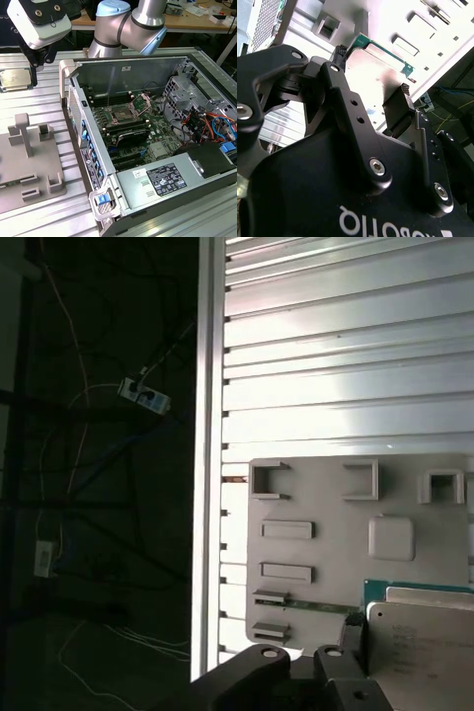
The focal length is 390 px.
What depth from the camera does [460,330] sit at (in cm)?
37.6

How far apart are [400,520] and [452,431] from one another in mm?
159

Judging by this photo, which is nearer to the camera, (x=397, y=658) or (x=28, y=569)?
(x=397, y=658)

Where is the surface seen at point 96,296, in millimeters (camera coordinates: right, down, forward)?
(-507, -646, 1398)

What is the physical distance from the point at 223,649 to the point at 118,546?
0.933m

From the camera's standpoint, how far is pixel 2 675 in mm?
1332

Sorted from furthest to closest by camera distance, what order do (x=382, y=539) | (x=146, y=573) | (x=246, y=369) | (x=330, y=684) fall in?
(x=146, y=573) > (x=246, y=369) > (x=382, y=539) > (x=330, y=684)

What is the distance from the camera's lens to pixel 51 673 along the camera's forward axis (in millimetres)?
1324

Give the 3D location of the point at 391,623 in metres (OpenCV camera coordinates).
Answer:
(0.059, 0.057, 0.150)

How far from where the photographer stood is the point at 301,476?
1.345 ft

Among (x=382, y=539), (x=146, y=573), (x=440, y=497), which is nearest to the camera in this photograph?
(x=382, y=539)

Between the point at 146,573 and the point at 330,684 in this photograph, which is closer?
the point at 330,684

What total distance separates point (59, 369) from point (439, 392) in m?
1.391

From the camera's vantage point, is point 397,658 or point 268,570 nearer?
point 397,658

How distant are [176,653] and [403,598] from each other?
3.827ft

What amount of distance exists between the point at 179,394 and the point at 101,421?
30.8 cm

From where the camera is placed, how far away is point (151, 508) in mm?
1249

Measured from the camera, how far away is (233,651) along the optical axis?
419 mm

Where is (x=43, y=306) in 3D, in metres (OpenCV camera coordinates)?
(-0.752, -0.649, 1.482)

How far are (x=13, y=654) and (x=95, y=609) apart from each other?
16.50 inches

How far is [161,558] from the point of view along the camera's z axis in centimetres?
122.1

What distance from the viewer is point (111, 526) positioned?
1.291 m

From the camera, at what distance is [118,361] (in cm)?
134.0
